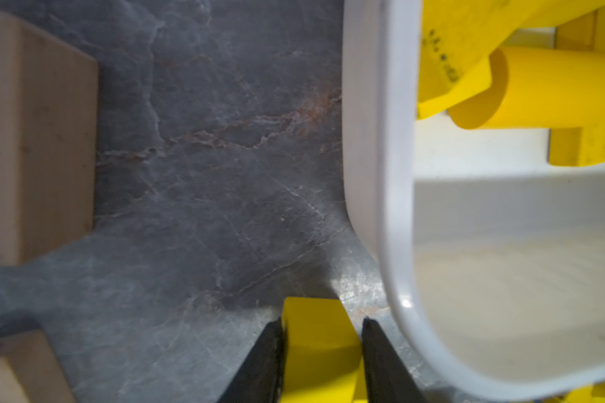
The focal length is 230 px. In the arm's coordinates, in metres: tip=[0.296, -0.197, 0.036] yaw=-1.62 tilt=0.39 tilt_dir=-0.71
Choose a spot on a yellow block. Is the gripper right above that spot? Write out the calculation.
Yellow block: at (322, 364)
Spot straight below the gripper: (317, 334)
Error right in the image ≈ -0.001 m
Error up in the image ≈ -0.005 m
Image right, in the arm's axes = (cos(yaw), sin(yaw)) = (cos(-1.62), sin(-1.62)) = (-0.049, -0.999)
Image up, in the arm's axes = (-sin(yaw), cos(yaw)) = (0.999, -0.049)
Move = error right · image right + error up · image up = -0.001 · (-0.049, -0.999) + (-0.005) · (0.999, -0.049) = (-0.005, 0.001) m
New position = tip + move = (0.296, -0.197) + (-0.005, 0.001) = (0.291, -0.196) m
Length of the move = √((-0.005)² + 0.001²) = 0.005 m
Lined up (within 0.02 m)? 0.005 < 0.02, so yes
